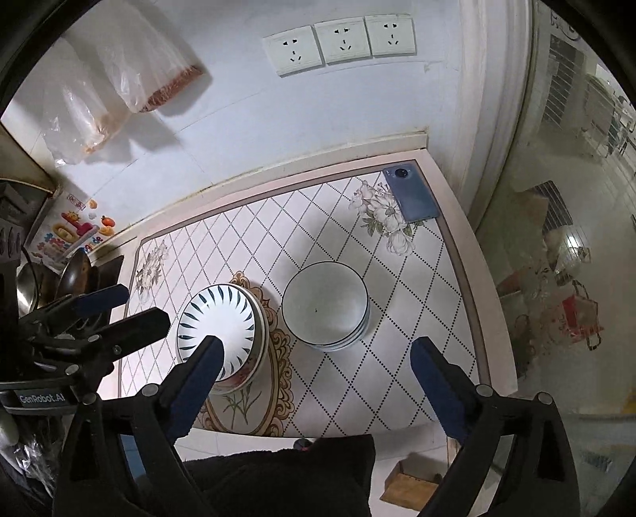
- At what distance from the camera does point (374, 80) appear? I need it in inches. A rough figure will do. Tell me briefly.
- Looking through the camera, point (374, 80) is about 15 inches away.
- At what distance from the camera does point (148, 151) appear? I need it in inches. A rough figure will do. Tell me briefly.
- Looking through the camera, point (148, 151) is about 17 inches away.
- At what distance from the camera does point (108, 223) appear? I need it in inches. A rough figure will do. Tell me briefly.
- Looking through the camera, point (108, 223) is about 25 inches away.
